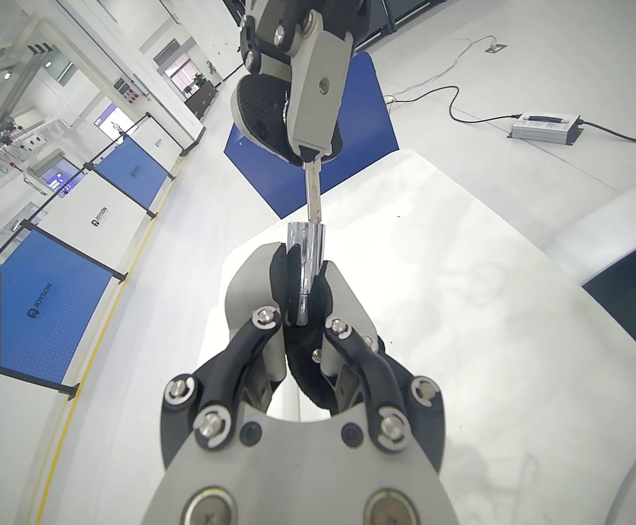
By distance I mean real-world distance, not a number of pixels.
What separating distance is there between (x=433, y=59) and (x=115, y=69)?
18.011 feet

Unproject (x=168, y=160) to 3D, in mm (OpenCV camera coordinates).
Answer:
(-2993, -2339, 5113)

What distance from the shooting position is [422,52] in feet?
7.454

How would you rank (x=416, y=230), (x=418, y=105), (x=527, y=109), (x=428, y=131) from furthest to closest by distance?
(x=418, y=105), (x=428, y=131), (x=527, y=109), (x=416, y=230)

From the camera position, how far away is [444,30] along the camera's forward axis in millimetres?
2332

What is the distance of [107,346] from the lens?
7.396 feet

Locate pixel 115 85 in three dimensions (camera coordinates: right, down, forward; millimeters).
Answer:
(-3645, -3494, 4231)

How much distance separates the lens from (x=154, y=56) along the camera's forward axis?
5.109 meters

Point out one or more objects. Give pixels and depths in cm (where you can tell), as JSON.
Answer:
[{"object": "lock", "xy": [306, 258], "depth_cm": 11.8}, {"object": "silver key", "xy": [313, 192]}]

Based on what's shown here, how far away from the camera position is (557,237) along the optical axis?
801 millimetres

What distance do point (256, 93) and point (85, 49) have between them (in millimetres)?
6325

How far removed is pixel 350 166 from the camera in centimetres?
66.6

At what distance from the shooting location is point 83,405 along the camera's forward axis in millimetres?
1888

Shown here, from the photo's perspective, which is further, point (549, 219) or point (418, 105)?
point (418, 105)

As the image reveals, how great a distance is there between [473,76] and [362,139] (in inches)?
72.23

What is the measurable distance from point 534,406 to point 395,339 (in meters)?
0.160

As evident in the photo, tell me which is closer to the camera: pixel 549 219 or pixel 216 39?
pixel 549 219

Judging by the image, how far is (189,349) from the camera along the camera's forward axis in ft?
5.076
